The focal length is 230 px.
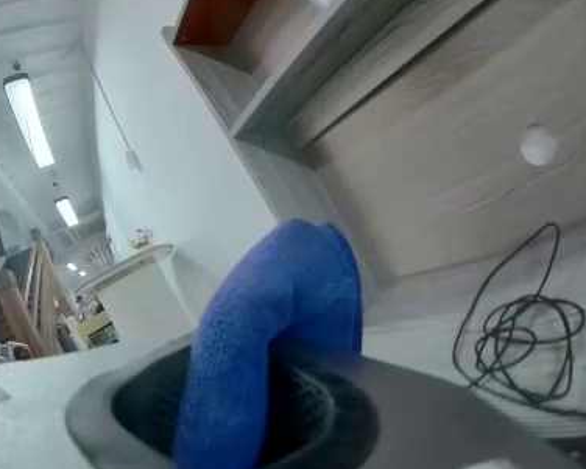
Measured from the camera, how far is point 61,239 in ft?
9.755

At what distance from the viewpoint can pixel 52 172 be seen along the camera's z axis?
1944 mm

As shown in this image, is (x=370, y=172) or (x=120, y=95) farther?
(x=120, y=95)

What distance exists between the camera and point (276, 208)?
0.330 metres

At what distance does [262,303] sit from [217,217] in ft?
2.534

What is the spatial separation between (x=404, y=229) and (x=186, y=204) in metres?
0.843

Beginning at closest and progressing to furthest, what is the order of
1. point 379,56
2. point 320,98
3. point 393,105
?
point 379,56
point 393,105
point 320,98

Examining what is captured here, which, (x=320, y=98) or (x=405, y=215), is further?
(x=405, y=215)

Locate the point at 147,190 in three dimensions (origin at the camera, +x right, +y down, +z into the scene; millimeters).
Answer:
(-857, -254, 1196)

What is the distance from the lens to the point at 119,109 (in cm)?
100.0

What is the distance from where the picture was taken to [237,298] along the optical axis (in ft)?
0.264

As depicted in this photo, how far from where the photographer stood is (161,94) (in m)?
0.686

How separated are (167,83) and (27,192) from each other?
3.327 meters

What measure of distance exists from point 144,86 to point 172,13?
1.294ft

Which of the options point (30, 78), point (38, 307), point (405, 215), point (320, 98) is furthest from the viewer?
point (38, 307)

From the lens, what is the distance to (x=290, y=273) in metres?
0.094

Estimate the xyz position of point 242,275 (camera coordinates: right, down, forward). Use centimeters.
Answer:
(-1.9, 1.6, 8.9)

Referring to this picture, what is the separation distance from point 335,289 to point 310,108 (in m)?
0.331

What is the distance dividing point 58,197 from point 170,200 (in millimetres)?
3338

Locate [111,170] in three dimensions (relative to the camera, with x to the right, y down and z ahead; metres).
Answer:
(-1.618, -0.569, 1.651)

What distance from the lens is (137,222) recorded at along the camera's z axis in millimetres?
1645

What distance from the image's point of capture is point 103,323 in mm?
1108
